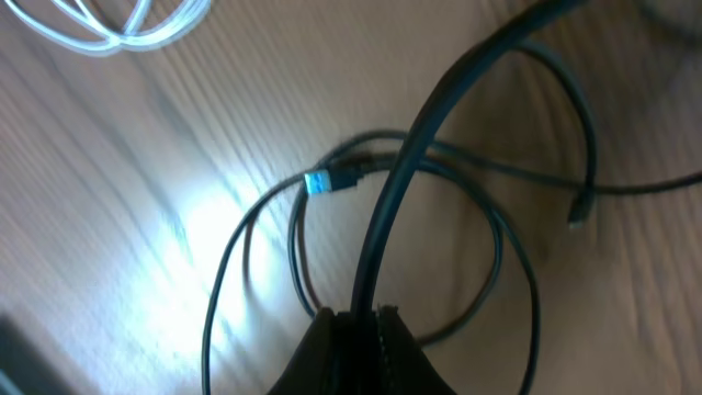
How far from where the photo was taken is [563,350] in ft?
0.84

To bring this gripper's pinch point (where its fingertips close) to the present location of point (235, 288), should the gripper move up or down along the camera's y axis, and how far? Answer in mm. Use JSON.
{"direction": "down", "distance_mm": 29}

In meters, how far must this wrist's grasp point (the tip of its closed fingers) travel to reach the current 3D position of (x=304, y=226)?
0.15

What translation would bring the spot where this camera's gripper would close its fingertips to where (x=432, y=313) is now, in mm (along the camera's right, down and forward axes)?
(56, 47, 155)

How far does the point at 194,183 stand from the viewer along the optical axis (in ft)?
0.77

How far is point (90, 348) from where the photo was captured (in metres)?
0.26

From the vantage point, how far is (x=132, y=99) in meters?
0.22

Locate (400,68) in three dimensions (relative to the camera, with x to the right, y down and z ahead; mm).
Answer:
(29, -80, 218)

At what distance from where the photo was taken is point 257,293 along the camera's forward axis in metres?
0.25

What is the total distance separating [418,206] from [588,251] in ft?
0.40

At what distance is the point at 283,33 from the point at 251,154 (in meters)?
0.08

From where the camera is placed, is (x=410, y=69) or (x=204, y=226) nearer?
(x=410, y=69)

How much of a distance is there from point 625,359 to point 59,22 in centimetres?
43.9

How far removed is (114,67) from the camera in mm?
219

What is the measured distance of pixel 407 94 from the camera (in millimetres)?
221

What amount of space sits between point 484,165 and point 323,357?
0.632 ft

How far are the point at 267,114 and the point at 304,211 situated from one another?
0.07 m

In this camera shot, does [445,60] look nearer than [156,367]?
Yes

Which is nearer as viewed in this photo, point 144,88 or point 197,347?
point 144,88

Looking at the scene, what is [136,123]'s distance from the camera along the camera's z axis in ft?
0.74

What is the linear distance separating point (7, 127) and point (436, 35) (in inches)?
10.96

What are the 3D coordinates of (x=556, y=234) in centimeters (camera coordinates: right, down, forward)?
(13.6, 2.4, 23.7)

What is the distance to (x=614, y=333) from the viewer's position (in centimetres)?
25.2

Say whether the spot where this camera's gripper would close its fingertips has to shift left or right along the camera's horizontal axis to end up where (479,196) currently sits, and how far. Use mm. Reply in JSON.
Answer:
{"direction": "right", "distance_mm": 83}

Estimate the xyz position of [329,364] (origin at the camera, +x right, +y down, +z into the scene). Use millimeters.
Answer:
(-5, 32, 69)
